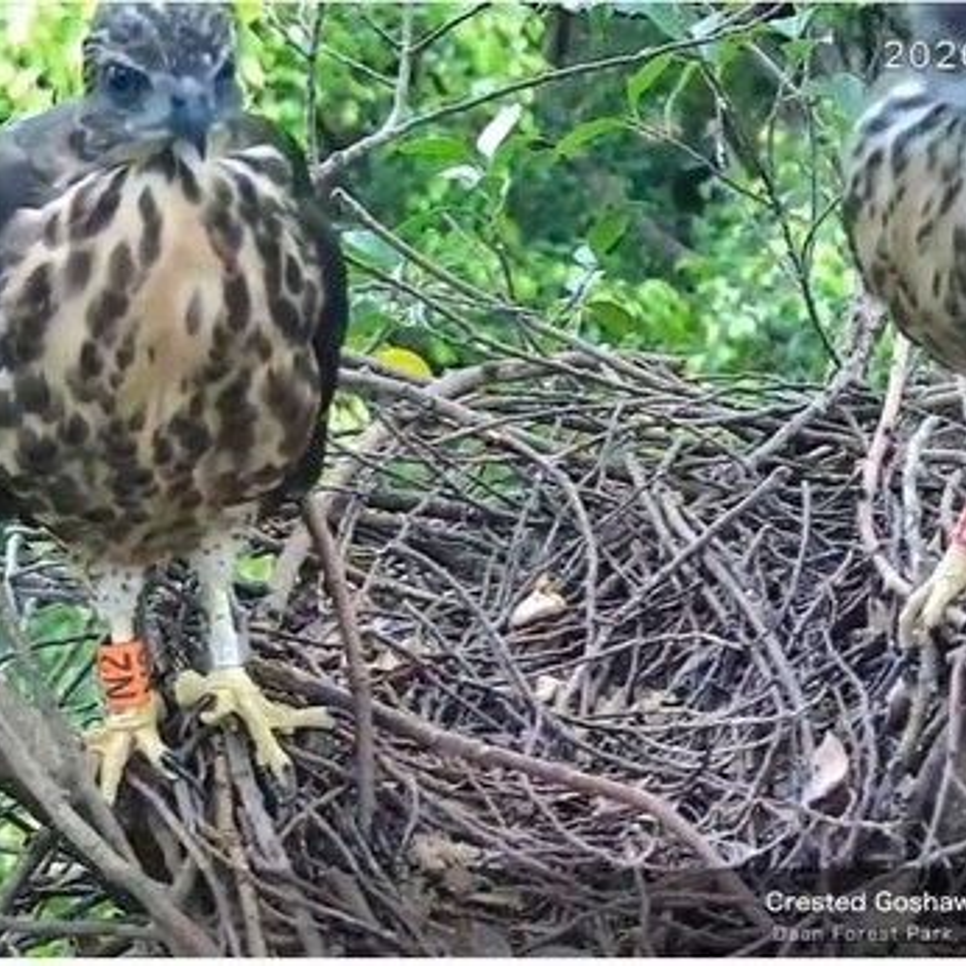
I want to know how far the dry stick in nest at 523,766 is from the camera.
roughly 1.46 m
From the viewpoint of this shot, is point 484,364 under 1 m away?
no
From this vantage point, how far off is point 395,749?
roughly 1.52 m
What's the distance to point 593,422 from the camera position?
roughly 1.75 m
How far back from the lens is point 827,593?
roughly 1.60 m
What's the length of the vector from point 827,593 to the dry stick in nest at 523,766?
roughly 0.20 m
